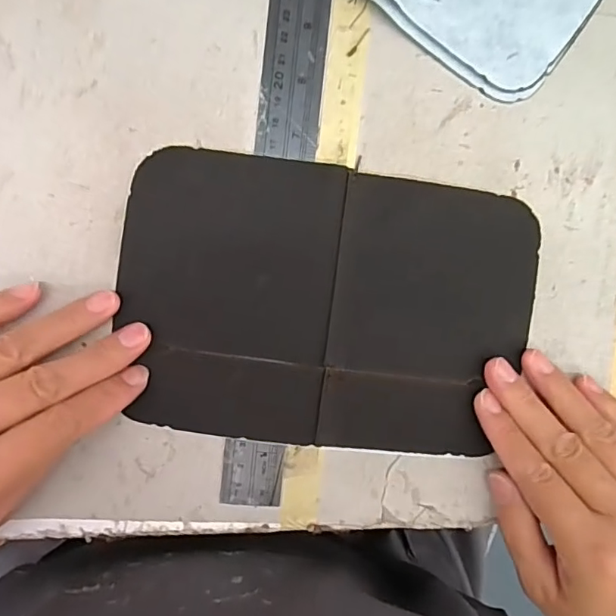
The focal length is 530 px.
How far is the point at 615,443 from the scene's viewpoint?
0.241 metres

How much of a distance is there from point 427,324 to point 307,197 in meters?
0.085

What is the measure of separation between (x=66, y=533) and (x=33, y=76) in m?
0.212

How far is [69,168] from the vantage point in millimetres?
245

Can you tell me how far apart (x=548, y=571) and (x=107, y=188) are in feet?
0.893

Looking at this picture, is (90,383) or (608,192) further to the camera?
(608,192)

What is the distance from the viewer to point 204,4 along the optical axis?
0.246m

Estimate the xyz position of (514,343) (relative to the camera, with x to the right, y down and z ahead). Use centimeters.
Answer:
(10.4, 1.8, 26.2)

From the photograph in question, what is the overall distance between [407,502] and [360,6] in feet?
0.785

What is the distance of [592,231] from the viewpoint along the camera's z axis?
0.261 meters

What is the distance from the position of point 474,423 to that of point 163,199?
185mm

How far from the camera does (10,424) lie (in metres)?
0.208

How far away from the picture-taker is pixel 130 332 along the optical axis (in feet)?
0.793

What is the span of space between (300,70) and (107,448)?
0.200 metres

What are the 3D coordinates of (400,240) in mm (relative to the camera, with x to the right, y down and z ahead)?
(46, -33, 258)

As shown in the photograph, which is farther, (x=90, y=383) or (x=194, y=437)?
(x=194, y=437)

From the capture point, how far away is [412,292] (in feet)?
0.851

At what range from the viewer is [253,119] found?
250 millimetres

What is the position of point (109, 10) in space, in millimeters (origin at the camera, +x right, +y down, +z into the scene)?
(-91, -136, 242)

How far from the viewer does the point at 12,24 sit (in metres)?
0.239

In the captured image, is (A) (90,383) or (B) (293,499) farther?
(B) (293,499)
